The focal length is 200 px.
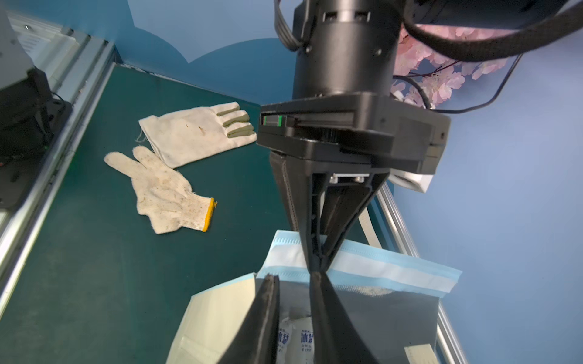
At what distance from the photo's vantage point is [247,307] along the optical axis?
0.123 metres

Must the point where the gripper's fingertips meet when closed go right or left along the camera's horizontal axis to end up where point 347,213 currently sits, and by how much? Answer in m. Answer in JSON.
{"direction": "right", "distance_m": 0.037}

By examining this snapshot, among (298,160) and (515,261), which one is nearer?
(298,160)

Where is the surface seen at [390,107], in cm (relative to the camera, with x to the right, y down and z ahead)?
(3.9, -2.4, 8.1)

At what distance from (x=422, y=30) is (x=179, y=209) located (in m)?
0.417

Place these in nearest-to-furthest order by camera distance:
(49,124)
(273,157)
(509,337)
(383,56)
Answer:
(383,56) → (273,157) → (49,124) → (509,337)

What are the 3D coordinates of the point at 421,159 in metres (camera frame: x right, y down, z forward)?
(0.062, -0.006, 0.097)

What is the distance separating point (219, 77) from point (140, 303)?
55.7 cm

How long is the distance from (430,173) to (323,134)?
0.061 meters

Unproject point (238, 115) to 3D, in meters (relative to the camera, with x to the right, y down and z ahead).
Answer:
(-0.151, -0.155, 0.587)

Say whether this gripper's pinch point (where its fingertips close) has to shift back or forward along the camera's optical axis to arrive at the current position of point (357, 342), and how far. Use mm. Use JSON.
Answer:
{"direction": "back", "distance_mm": 39}

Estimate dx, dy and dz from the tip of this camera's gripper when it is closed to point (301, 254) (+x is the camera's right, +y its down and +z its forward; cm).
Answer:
(0.6, 0.1, 4.3)

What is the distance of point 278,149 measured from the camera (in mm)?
125

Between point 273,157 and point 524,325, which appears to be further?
point 524,325

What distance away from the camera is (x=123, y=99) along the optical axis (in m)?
0.457

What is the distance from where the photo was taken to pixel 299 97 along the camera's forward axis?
0.123 metres

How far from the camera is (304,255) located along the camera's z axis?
134 millimetres

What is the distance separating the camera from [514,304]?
0.384m

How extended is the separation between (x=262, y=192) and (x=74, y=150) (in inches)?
13.96

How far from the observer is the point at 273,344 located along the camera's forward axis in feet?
0.205

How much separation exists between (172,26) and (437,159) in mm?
646

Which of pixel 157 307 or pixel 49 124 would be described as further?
pixel 49 124

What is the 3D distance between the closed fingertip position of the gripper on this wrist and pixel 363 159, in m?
0.074

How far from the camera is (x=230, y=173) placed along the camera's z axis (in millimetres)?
487

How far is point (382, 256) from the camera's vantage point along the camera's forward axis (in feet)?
0.533

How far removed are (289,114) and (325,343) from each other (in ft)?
0.329

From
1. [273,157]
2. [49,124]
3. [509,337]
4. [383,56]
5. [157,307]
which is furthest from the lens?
[509,337]
